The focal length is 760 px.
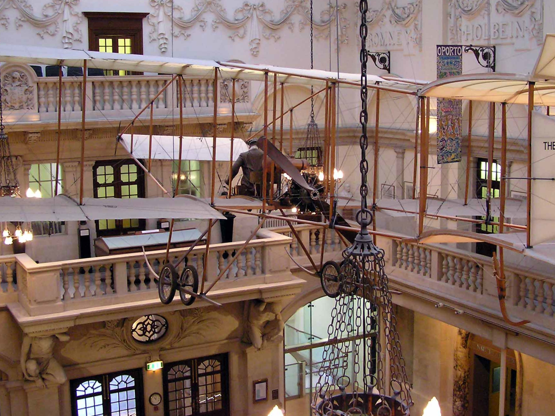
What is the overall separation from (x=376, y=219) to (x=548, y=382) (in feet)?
16.0

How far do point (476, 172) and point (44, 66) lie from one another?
908 cm

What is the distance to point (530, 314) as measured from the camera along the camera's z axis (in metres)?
11.2

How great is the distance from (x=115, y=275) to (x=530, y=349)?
6.83 metres

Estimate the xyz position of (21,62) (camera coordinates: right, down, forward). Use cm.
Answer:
(-369, -209, 1093)

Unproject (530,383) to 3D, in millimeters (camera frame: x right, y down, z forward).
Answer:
(4324, 3001, 13042)

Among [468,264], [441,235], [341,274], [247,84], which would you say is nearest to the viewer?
[341,274]

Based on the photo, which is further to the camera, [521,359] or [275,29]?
[275,29]

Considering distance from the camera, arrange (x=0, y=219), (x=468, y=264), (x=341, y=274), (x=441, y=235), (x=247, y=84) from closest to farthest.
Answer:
(x=341, y=274)
(x=441, y=235)
(x=0, y=219)
(x=468, y=264)
(x=247, y=84)

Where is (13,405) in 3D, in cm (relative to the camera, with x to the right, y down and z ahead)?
(-455, 340, 1323)

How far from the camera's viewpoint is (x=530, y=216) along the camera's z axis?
6.36m

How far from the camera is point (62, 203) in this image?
10.1 metres

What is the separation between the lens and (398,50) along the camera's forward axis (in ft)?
56.6

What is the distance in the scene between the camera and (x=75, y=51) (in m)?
9.97

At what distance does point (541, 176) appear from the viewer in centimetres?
633

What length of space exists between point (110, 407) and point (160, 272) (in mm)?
3700

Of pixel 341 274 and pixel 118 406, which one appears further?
pixel 118 406

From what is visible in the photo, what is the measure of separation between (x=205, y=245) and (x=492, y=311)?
16.1ft

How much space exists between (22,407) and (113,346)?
1829mm

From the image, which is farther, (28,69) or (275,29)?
(275,29)

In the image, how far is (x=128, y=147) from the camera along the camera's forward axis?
1268 centimetres

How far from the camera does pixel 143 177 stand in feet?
53.3

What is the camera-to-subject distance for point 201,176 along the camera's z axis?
16508 mm
